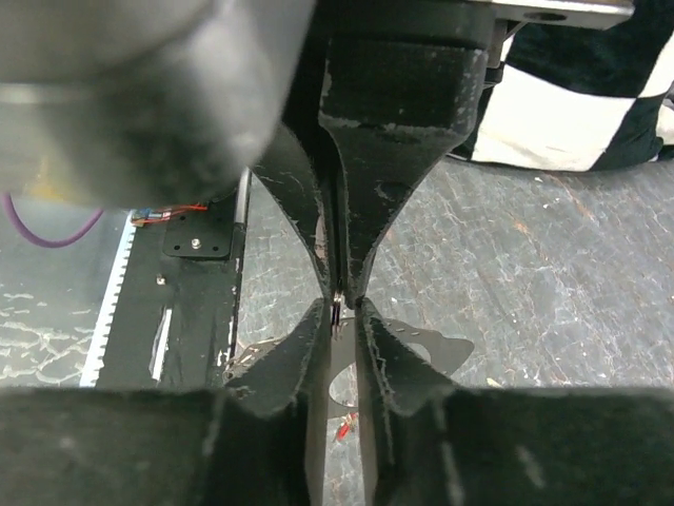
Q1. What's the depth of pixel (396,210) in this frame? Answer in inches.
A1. 4.3

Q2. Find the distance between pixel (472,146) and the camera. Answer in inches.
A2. 23.1

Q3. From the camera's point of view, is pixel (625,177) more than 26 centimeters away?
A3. yes

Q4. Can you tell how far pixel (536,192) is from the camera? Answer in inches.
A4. 23.4

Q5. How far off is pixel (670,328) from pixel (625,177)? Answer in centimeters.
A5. 23.5

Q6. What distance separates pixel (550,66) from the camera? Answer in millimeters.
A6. 495

